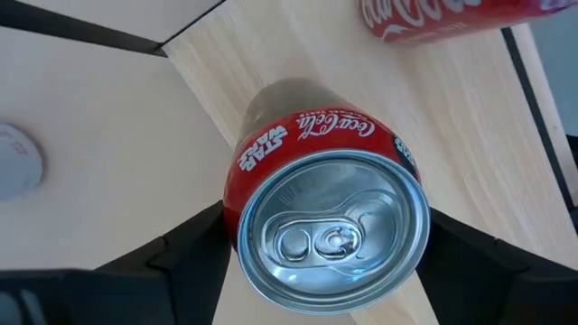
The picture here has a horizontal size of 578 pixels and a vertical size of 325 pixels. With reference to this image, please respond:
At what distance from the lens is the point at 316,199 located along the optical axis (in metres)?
0.077

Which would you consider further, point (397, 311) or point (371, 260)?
point (397, 311)

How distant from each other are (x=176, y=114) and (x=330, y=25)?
142mm

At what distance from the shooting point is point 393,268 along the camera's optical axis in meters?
0.084

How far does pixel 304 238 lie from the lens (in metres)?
0.079

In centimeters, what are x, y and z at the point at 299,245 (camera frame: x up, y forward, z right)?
(-2.2, 8.0, 0.2)

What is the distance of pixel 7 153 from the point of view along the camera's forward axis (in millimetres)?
227

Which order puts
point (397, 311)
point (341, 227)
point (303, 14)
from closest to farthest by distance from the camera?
point (341, 227)
point (303, 14)
point (397, 311)

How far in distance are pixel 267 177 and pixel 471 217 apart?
0.204m

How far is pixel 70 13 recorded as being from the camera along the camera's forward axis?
222mm

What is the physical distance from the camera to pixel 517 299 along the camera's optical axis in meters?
0.058

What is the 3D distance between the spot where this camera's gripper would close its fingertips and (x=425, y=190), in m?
0.133

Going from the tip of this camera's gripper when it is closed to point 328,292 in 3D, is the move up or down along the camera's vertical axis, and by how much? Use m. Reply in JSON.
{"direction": "down", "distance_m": 0.019}

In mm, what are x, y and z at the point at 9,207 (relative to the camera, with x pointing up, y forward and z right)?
(-39, 265, -259)

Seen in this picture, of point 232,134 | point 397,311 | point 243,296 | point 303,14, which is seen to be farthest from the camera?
point 243,296

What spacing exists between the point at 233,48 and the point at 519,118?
0.650ft

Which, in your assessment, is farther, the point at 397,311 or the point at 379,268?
the point at 397,311

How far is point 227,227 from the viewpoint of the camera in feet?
0.296

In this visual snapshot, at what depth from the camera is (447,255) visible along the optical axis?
0.079 meters

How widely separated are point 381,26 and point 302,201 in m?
0.138

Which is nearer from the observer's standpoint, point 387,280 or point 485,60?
point 387,280

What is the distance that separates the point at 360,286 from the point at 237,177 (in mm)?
48

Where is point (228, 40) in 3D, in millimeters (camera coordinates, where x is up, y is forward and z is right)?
(79, 186, -42)

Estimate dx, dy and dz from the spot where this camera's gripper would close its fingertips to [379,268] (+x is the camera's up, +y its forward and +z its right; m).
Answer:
(-0.011, -0.026, 0.014)

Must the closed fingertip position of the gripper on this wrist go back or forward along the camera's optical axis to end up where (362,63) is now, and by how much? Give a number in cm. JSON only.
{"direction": "forward", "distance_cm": 8.0}

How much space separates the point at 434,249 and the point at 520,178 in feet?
0.576

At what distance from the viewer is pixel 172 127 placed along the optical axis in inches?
9.69
